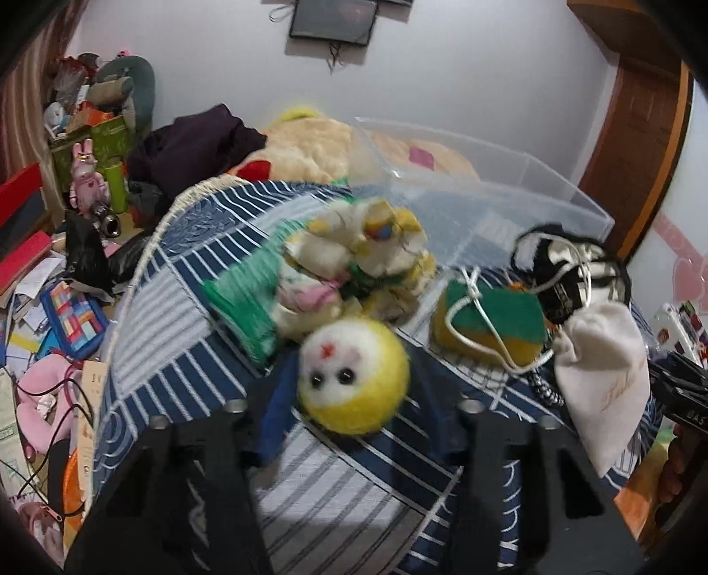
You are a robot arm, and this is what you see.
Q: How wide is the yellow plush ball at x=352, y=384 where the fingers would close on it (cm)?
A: 4.3cm
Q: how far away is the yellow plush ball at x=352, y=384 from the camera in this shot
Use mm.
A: 91mm
